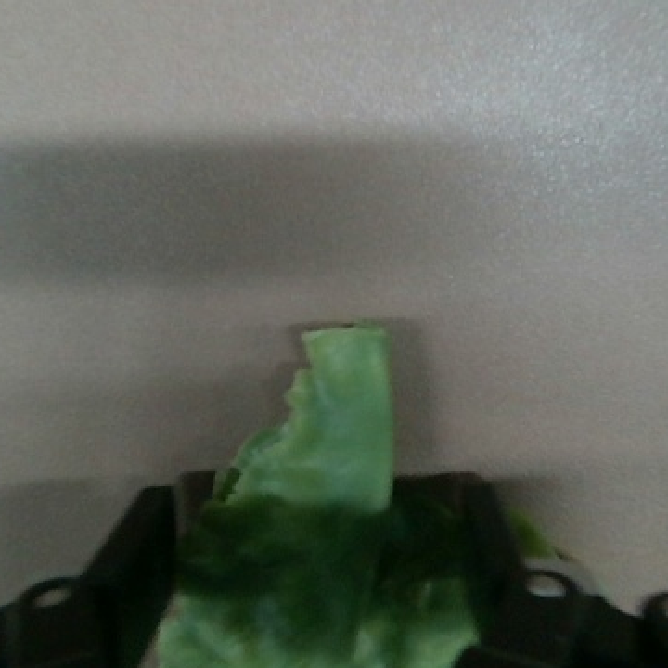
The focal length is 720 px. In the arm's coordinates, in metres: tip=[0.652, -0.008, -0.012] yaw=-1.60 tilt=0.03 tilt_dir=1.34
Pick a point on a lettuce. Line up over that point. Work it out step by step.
Lettuce: pixel (307, 566)
Spot straight below the gripper: (319, 512)
Offset right in the picture ~ 0.001 m
Offset up in the picture ~ 0.006 m, ignoring height (the point only appears below the landing spot because of the viewpoint)
Picture right, in the arm's axes = (cos(yaw), sin(yaw)) = (cos(-1.60), sin(-1.60)) = (-0.029, -1.000)
Picture up, in the arm's axes = (-sin(yaw), cos(yaw)) = (1.000, -0.029)
Move = offset right * picture right + offset up * picture up = 0.001 * (-0.029, -1.000) + 0.006 * (1.000, -0.029) = (0.006, -0.001) m
New position = tip + move = (0.652, -0.008) + (0.006, -0.001) = (0.658, -0.009) m
Length of the move = sqrt(0.006**2 + (-0.001)**2) = 0.006 m
Lined up before moving (within 0.02 m)? 0.006 < 0.02, so yes
